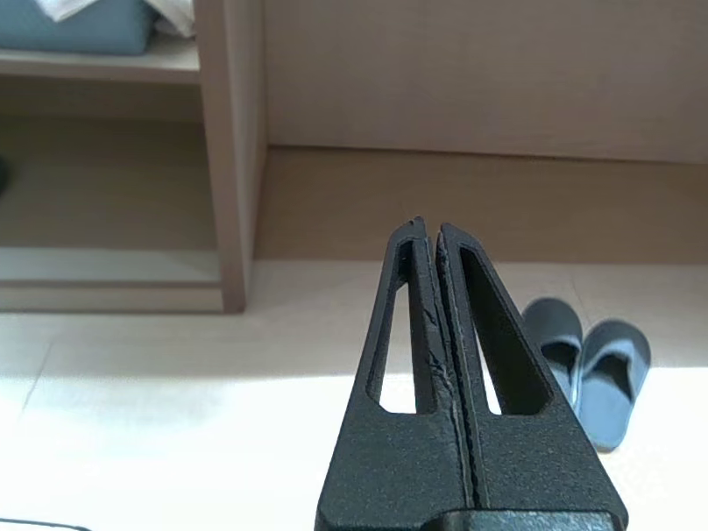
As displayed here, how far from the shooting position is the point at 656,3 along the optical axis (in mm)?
1163

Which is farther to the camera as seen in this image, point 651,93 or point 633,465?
point 651,93

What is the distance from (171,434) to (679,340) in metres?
0.873

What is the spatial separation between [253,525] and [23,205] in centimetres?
69.6

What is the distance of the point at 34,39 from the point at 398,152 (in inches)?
33.48

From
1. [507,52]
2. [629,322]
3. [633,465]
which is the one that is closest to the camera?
[633,465]

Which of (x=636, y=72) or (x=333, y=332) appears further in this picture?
(x=636, y=72)

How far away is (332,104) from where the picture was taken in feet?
4.256

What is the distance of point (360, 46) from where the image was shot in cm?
121.1

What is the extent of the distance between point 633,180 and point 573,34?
39.9 cm

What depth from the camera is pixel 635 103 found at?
51.83 inches

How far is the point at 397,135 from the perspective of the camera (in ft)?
4.444

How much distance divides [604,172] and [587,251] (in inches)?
13.25

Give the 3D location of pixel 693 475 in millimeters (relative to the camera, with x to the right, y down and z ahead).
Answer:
(501, 310, 802)

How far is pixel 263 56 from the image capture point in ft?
3.686

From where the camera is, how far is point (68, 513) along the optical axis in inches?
28.48

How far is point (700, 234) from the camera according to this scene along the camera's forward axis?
122.2 cm

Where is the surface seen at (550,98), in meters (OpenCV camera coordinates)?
(0.465, -0.395, 1.303)

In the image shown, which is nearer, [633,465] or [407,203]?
[633,465]

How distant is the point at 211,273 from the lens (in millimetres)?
935

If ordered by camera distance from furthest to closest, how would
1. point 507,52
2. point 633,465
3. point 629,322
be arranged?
point 507,52
point 629,322
point 633,465

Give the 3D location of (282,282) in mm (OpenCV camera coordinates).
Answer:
(-128, 30, 1038)

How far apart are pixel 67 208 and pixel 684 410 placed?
1.104m
